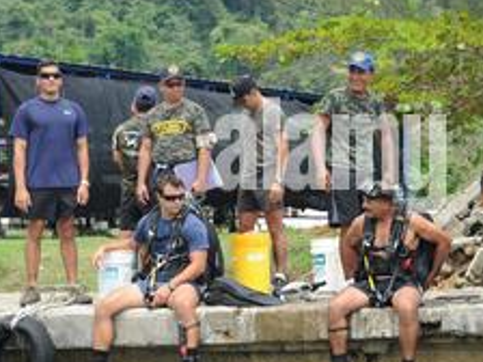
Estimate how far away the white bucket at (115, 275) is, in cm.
1057.0
